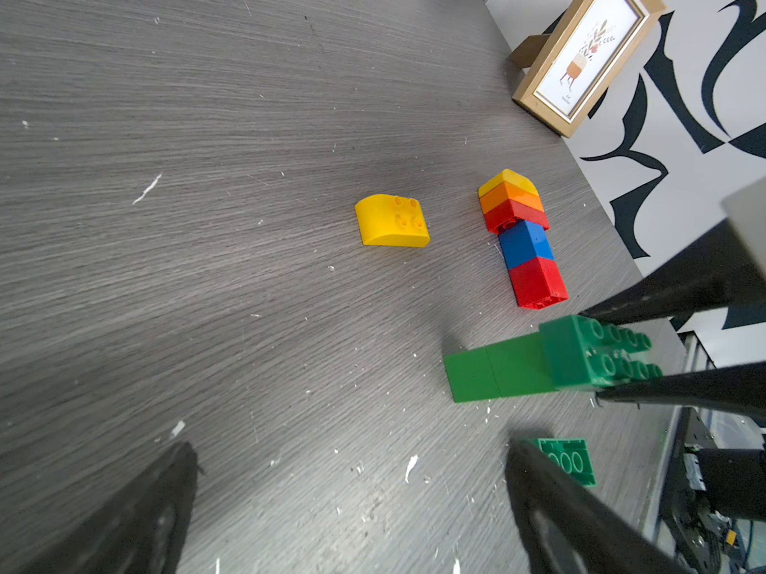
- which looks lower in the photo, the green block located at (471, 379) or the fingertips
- the fingertips
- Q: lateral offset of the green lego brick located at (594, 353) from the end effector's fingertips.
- right by 11.9 centimeters
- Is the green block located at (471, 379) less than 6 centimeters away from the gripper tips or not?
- no
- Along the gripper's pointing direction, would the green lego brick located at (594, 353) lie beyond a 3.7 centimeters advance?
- yes
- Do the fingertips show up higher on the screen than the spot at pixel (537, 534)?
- yes
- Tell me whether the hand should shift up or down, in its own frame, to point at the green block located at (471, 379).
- down
